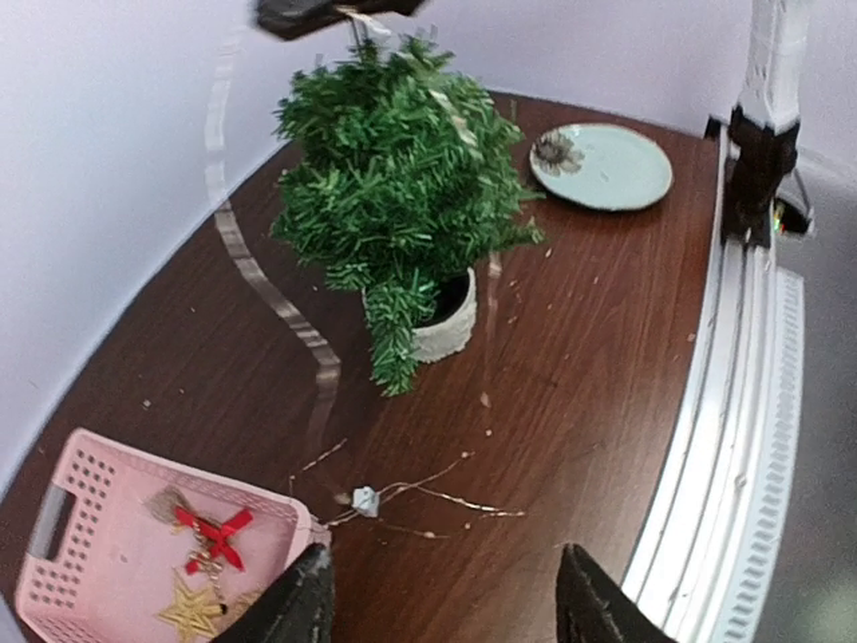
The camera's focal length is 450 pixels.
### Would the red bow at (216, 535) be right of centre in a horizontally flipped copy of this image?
yes

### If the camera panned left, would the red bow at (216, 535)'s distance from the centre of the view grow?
no

